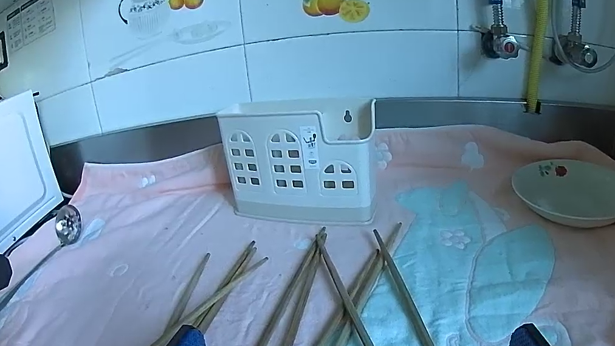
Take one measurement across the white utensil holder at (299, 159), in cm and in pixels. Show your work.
Actual size ≈ 15.7 cm
Opposite edges: (295, 100), (299, 222)
Apparent size = sqrt((299 - 295)^2 + (222 - 100)^2) = 122 px
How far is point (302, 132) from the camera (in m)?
0.409
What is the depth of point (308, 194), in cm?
45.0
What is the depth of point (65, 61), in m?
0.522
